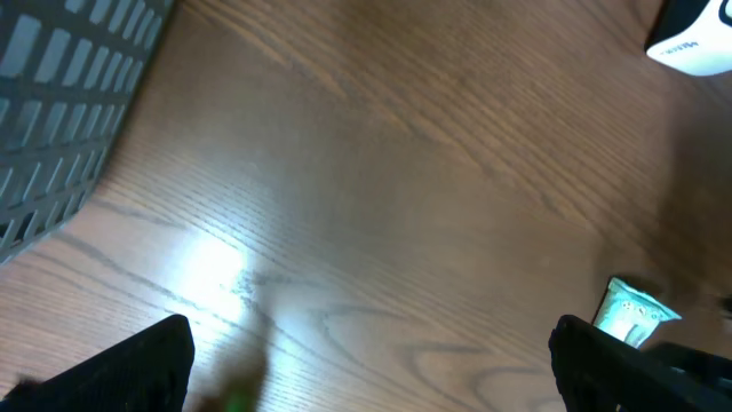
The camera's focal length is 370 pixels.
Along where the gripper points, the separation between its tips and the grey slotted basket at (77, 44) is 5.4 in.
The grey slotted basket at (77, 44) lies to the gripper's left.
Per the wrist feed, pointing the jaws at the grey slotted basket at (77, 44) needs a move up.
